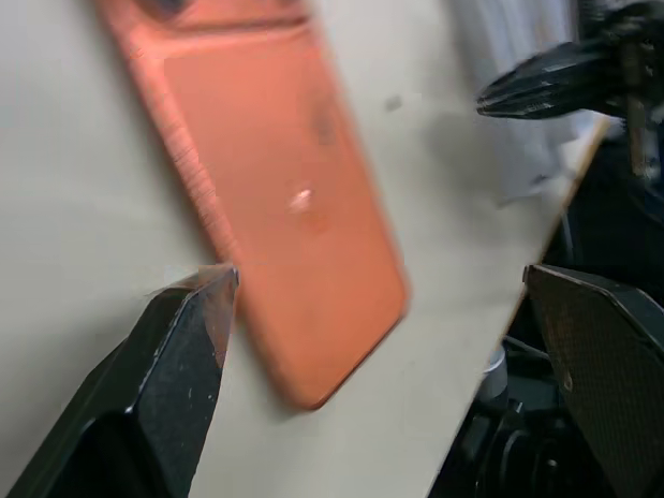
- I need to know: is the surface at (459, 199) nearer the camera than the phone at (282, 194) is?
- no
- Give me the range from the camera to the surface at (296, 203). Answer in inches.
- 5.2 in or so.
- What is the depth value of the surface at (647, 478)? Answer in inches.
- The surface at (647, 478) sits about 2.5 in away.
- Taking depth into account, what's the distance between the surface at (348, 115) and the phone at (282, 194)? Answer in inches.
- Around 1.8 in, point to point.
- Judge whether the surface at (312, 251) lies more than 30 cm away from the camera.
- no
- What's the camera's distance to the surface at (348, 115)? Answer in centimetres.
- 15.2 cm from the camera.
